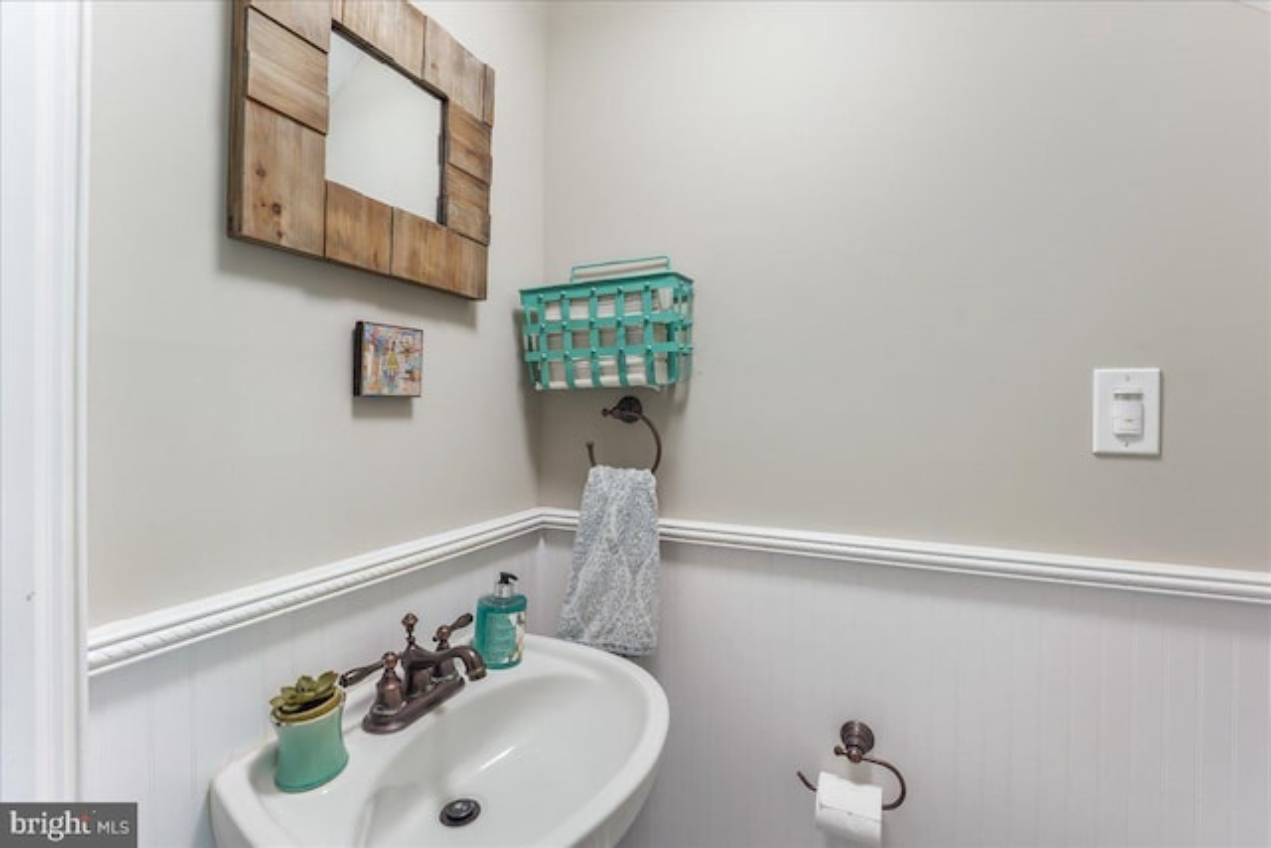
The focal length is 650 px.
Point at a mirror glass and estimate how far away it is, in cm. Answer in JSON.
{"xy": [382, 132], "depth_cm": 93.1}
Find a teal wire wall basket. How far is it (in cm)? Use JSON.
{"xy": [610, 326], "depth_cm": 111.6}
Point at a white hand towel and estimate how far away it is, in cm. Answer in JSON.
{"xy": [614, 565], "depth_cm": 113.3}
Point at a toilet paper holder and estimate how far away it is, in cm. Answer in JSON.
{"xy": [858, 753], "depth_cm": 100.5}
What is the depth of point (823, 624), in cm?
107.2
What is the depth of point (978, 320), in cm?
97.8
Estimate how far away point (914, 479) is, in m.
1.014
